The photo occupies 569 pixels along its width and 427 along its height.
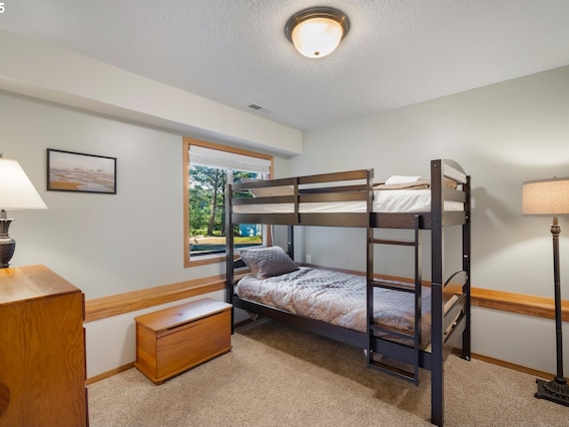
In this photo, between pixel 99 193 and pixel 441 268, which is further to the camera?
pixel 99 193

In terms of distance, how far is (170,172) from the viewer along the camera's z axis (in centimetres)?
288

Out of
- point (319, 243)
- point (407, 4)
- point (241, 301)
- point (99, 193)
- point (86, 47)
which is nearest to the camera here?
point (407, 4)

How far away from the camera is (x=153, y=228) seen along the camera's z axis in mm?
2736

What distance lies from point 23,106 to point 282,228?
299 cm

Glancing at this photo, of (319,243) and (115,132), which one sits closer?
(115,132)

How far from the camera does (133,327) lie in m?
2.45

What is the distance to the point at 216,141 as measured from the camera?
3.29 m

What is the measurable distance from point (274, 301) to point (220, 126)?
190cm

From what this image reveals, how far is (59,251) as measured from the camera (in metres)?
2.15

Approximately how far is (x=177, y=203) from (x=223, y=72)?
1375 mm

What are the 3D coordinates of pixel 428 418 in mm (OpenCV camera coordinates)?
(930, 1330, 1844)

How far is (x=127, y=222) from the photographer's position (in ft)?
8.39

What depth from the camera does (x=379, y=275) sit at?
327cm

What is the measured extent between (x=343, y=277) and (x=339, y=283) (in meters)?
0.28

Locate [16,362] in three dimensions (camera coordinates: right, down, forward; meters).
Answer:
(-0.92, 0.51, 0.95)

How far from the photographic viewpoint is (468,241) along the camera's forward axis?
104 inches

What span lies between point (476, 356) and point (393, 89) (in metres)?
2.61

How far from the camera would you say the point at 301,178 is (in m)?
2.45

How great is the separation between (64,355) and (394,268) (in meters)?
2.97

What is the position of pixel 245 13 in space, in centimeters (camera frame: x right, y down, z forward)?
(-23, -117, 165)

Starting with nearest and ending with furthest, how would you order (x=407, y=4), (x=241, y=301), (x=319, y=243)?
(x=407, y=4) < (x=241, y=301) < (x=319, y=243)

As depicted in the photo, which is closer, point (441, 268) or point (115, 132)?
point (441, 268)
